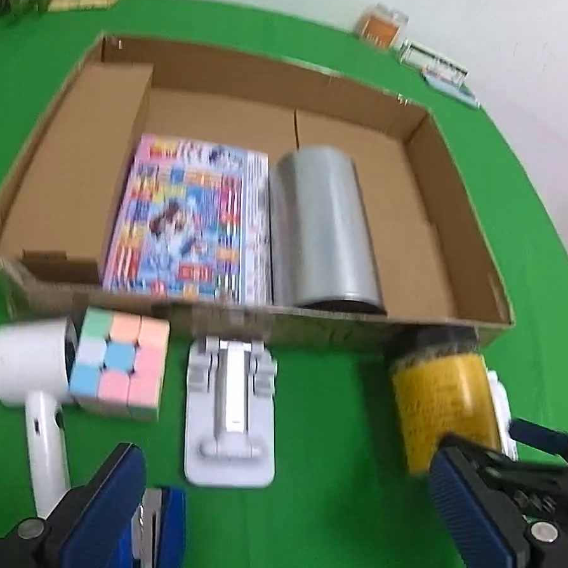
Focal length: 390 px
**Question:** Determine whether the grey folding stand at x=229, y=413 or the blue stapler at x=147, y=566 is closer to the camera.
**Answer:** the blue stapler

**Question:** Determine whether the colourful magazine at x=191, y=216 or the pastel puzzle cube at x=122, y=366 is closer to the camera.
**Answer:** the pastel puzzle cube

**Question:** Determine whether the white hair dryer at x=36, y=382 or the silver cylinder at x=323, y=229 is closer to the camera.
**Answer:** the white hair dryer

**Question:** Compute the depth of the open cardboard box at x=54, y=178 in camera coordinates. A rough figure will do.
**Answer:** approximately 24 cm

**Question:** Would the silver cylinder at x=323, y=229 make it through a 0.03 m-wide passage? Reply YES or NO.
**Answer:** NO

